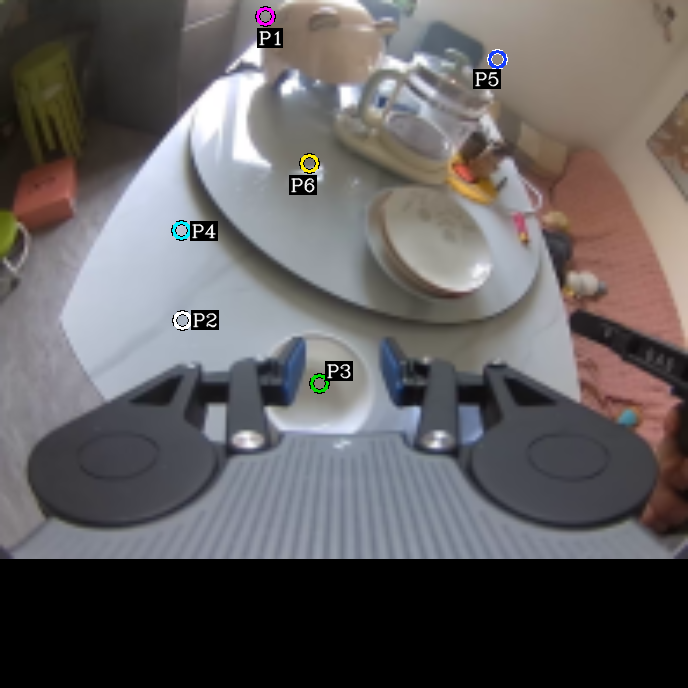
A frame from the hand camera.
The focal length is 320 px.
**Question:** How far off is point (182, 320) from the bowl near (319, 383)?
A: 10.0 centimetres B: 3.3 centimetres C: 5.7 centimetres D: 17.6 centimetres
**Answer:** D

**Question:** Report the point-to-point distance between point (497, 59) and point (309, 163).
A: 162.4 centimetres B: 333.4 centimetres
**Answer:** A

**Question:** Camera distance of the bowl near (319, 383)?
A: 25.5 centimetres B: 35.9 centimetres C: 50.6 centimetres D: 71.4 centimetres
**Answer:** B

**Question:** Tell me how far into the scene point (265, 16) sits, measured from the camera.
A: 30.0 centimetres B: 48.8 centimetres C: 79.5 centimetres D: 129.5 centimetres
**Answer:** D

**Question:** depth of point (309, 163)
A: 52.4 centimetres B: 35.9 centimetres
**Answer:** A

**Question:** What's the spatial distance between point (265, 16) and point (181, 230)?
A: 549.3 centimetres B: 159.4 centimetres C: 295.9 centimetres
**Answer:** B

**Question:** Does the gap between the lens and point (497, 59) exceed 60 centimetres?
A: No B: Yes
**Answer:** B

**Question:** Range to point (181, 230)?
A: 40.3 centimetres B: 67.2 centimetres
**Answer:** A

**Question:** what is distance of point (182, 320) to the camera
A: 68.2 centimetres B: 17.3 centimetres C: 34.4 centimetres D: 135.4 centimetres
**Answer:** C

